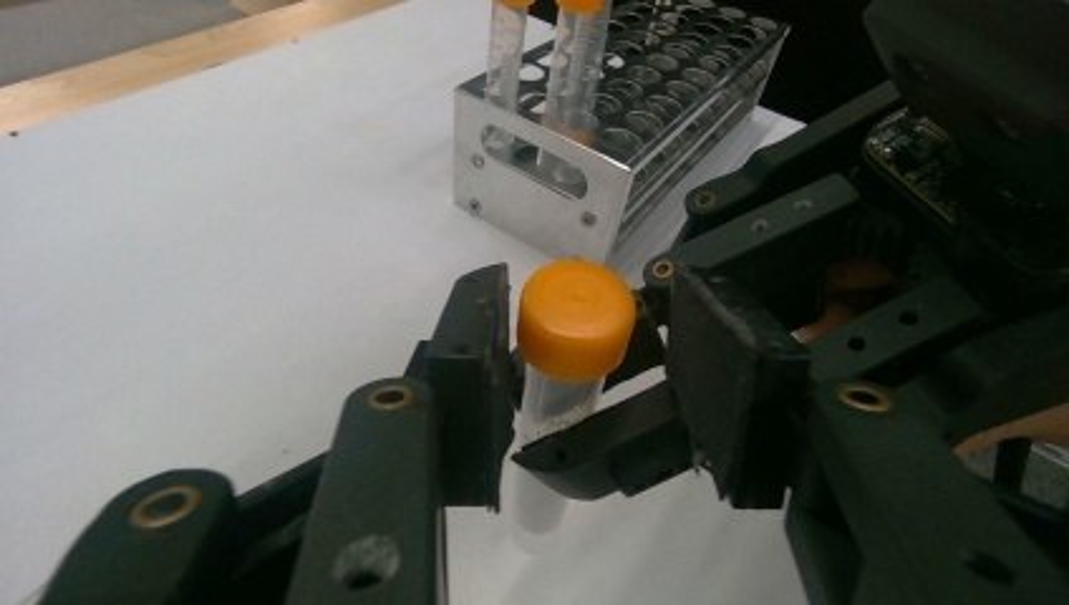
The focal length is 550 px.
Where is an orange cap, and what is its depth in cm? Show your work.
Pixel: (576, 301)
Opposite edges: (576, 260), (576, 379)
Apparent size = 379 - 260 = 119 px
Actual size: about 2.3 cm
Distance = focal length * actual size / apparent size = 550 * 2.3 / 119 = 10.6 cm
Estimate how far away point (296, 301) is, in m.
0.27
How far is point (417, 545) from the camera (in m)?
0.05
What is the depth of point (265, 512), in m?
0.07
